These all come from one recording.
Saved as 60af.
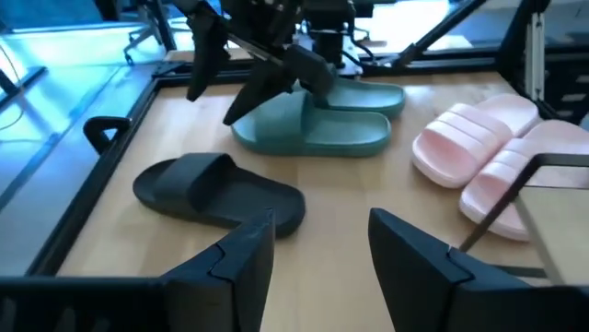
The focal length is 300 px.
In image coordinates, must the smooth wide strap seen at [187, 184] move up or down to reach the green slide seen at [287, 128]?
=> up
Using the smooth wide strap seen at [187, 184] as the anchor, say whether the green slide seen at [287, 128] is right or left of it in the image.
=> right
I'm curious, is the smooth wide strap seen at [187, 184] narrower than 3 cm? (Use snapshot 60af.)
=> no
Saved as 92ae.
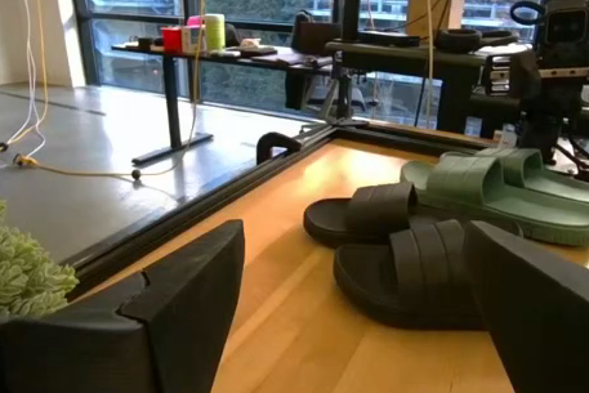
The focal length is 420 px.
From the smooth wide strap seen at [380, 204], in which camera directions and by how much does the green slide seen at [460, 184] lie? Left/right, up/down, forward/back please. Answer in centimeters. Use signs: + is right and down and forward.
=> +11.6, -1.8, +8.7
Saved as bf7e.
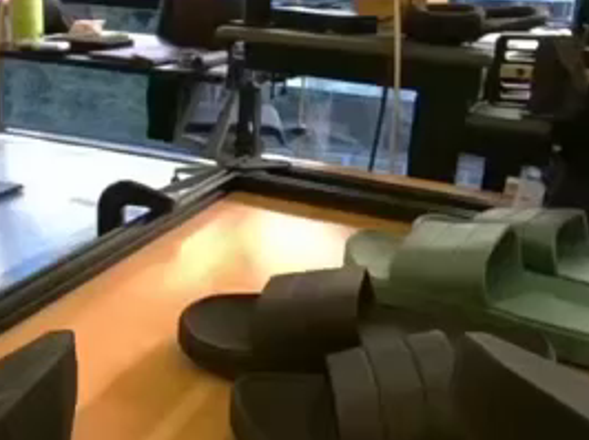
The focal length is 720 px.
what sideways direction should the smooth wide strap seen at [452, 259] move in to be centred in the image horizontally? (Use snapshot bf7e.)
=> left
